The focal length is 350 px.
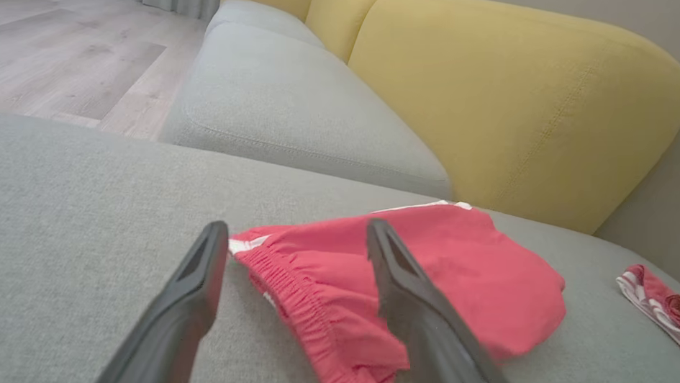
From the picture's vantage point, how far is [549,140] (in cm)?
65.0

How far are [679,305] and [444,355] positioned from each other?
488mm

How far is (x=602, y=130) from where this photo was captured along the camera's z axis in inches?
25.31

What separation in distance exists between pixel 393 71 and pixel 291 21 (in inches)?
46.75

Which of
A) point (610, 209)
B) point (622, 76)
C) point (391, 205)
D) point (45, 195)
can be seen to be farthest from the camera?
point (610, 209)

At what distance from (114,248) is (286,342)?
5.14 inches

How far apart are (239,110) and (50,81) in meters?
1.098

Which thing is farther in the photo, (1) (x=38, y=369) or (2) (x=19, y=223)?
(2) (x=19, y=223)

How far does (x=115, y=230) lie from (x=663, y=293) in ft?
1.830

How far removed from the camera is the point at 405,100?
106.0 cm

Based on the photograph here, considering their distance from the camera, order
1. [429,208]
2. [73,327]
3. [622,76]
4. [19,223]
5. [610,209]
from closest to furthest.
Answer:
1. [73,327]
2. [19,223]
3. [429,208]
4. [622,76]
5. [610,209]

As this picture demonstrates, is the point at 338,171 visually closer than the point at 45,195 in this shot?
No

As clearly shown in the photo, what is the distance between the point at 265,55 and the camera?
3.143 ft

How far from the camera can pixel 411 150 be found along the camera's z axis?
0.726 metres

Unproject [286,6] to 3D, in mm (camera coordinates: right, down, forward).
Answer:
(-387, -1345, 2551)

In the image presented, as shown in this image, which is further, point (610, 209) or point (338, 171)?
point (610, 209)

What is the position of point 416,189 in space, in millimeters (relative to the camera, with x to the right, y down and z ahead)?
(142, -3, 681)

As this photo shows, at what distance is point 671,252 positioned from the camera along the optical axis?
70.4cm

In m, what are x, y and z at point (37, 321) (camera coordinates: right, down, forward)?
(-0.159, 0.069, 0.161)

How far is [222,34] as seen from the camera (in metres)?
1.146

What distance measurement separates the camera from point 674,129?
2.261ft

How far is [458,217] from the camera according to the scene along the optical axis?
0.385 meters
